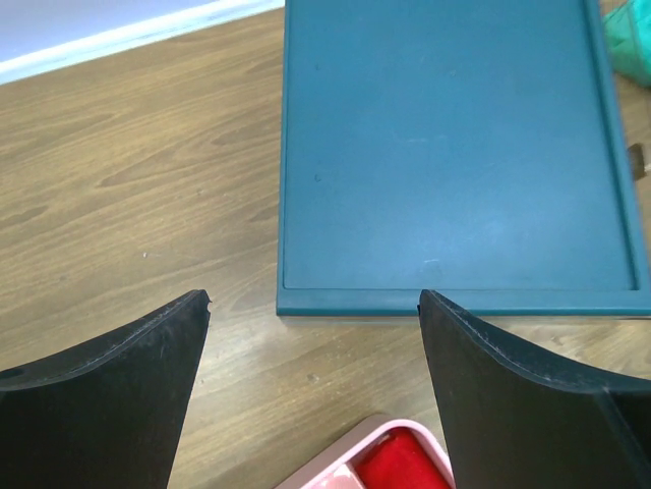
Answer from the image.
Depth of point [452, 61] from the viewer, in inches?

10.9 inches.

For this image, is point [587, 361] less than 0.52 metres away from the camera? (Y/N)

Y.

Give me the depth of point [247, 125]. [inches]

16.8 inches.

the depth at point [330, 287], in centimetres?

23.2 centimetres.

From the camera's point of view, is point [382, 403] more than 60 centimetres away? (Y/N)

N.

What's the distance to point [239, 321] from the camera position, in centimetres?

38.0 centimetres.

